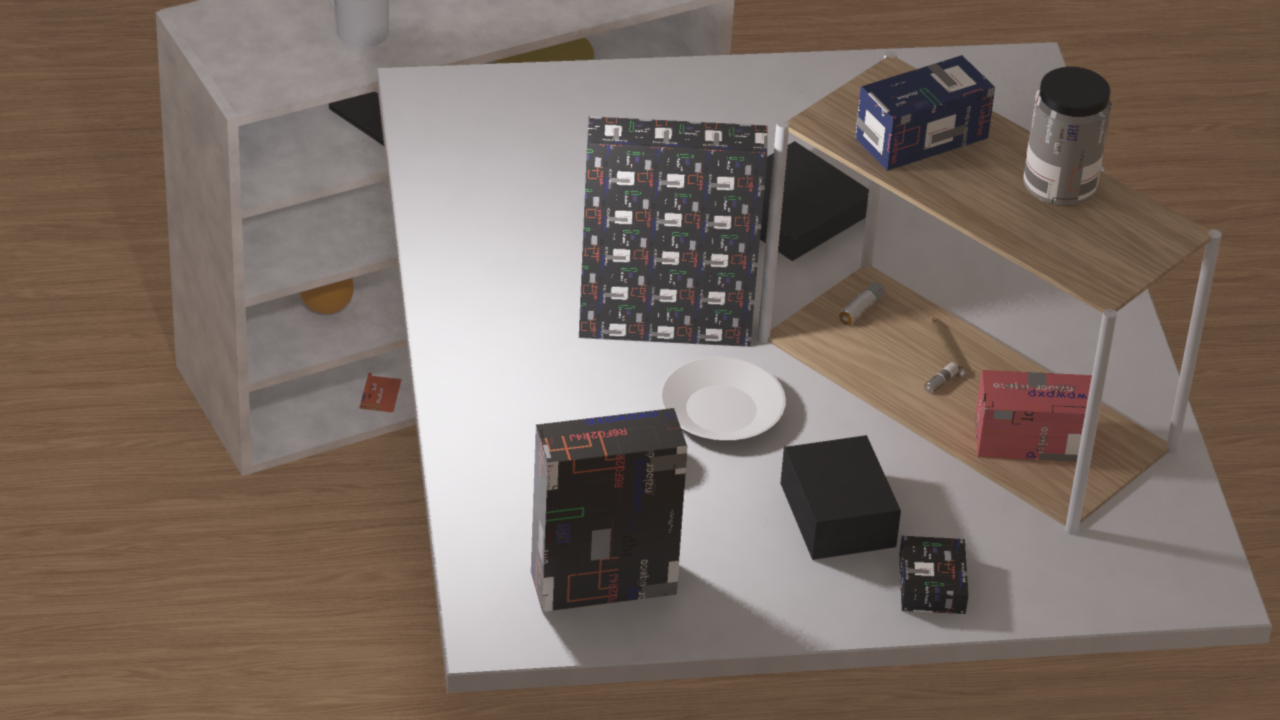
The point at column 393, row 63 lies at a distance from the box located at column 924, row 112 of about 131 centimetres.
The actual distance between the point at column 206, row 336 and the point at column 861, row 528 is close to 169 centimetres.
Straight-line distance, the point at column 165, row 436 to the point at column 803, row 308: 151 centimetres.
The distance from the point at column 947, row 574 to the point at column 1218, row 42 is 268 centimetres.
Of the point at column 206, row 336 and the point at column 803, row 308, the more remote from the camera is the point at column 206, row 336.
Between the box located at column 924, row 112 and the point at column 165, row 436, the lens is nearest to the box located at column 924, row 112.
